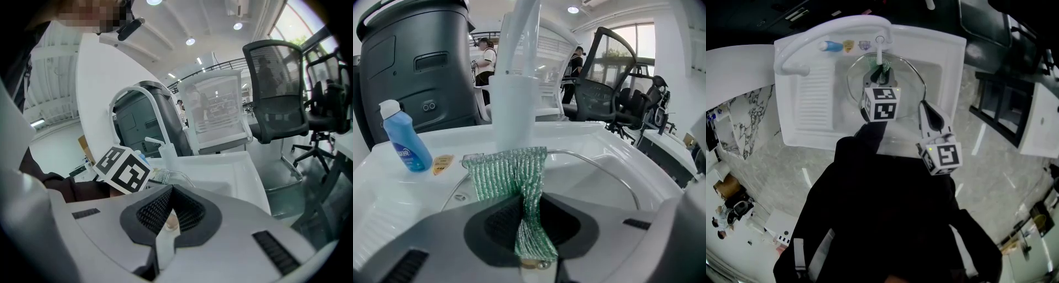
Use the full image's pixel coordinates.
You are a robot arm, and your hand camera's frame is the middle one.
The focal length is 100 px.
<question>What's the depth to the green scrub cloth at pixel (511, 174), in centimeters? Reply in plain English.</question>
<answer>From where the picture was taken, the green scrub cloth at pixel (511, 174) is about 10.3 cm away.</answer>
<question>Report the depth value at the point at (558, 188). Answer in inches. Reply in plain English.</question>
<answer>The z-distance from the camera to the point at (558, 188) is 6.2 in.</answer>
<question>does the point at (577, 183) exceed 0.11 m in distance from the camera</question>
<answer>yep</answer>
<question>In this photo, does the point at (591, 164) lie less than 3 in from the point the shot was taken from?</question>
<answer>nope</answer>
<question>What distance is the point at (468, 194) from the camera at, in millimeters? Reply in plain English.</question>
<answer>The point at (468, 194) is at a depth of 118 mm.</answer>
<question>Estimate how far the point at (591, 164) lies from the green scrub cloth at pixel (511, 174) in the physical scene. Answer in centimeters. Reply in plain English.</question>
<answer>The green scrub cloth at pixel (511, 174) and the point at (591, 164) are 14.7 cm apart.</answer>
